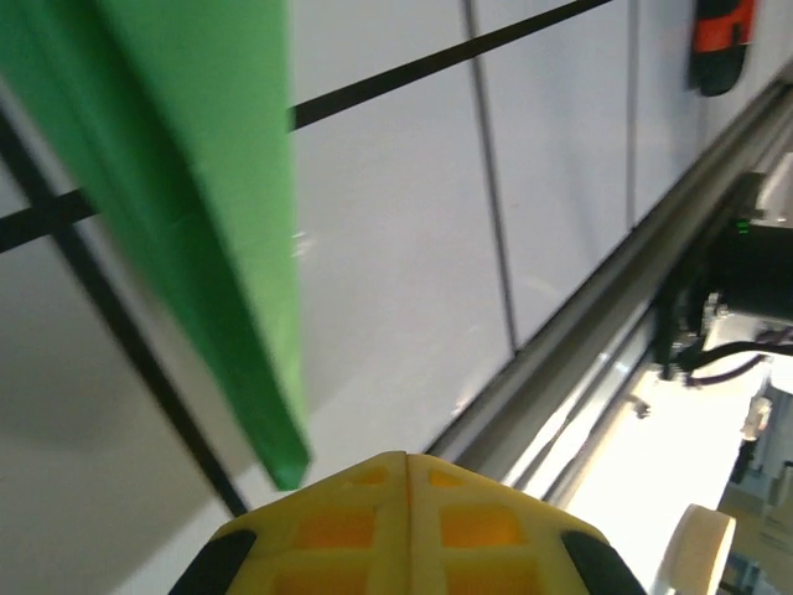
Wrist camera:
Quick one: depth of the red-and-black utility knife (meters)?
0.219 metres
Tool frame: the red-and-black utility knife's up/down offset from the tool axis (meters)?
up by 0.083 metres
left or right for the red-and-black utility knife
right
